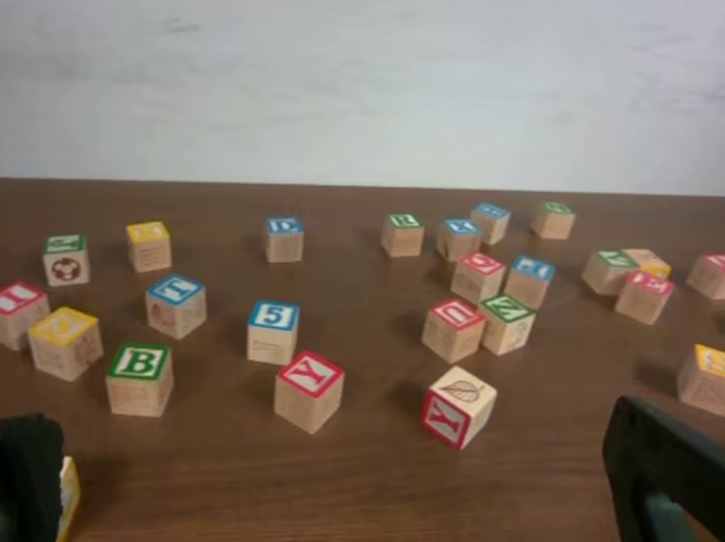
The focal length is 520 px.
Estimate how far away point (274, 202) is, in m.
0.582
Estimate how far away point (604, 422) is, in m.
0.332
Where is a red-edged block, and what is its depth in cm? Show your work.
Location: (311, 379)
Edge pixels: (290, 421), (326, 361)
Size in the image = sqrt((326 - 290)^2 + (421 - 361)^2) = 70 px
Physical size ≈ 4.2 cm
Depth = focal length * physical size / size in the image = 520 * 4.2 / 70 = 31.2 cm
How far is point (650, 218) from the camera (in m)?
0.629
